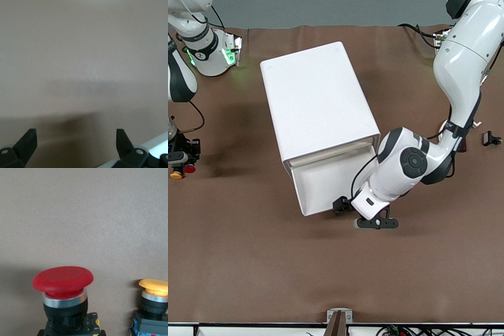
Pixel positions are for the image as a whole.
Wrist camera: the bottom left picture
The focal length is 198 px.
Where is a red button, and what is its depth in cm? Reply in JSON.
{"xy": [63, 280], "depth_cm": 12.0}
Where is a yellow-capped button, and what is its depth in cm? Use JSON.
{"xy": [156, 293], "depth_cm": 19.3}
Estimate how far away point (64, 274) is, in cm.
13.1
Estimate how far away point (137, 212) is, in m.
0.21
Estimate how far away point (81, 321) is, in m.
0.13
